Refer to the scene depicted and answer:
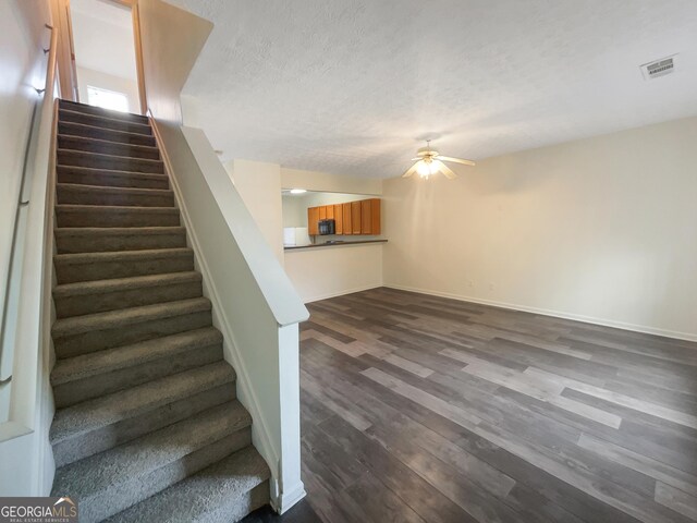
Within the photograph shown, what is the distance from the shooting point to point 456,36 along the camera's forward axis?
1.75 m

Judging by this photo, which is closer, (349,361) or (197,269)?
(197,269)

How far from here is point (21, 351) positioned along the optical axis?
81 centimetres

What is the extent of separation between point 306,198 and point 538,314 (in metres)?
6.53

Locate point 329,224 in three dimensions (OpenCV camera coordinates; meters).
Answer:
(-0.46, -0.89, 6.98)

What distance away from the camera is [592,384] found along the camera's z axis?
240cm

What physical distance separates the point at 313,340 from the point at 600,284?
3.76 metres

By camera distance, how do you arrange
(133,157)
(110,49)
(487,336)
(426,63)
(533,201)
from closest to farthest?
(426,63)
(133,157)
(487,336)
(533,201)
(110,49)

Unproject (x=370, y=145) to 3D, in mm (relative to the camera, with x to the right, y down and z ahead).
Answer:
(300, -1558, 3855)

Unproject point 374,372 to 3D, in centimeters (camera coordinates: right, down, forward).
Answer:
(24, 102, 266)

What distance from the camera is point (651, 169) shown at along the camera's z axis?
3285 millimetres

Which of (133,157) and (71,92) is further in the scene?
(71,92)

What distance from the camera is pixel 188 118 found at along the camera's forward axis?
2602 mm

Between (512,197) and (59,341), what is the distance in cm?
515

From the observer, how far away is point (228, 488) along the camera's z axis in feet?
4.28

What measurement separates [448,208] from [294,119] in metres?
3.29

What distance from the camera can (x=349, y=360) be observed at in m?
2.91

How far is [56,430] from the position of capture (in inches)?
48.1

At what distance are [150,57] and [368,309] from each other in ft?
14.7

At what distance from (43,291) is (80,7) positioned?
5.90 metres

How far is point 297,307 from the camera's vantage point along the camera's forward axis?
1.33m

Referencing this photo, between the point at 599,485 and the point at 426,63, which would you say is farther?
the point at 426,63

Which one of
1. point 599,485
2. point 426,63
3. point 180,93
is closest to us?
point 599,485
